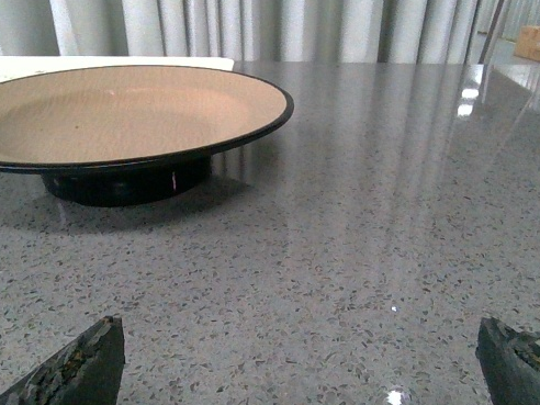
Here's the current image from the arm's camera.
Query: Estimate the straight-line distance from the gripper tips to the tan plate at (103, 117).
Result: 283 mm
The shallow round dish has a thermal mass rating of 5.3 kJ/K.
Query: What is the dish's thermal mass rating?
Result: The dish's thermal mass rating is 5.3 kJ/K.
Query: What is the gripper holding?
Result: Nothing
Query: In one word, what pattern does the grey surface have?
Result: Speckled
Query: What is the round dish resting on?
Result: A grey table or countertop
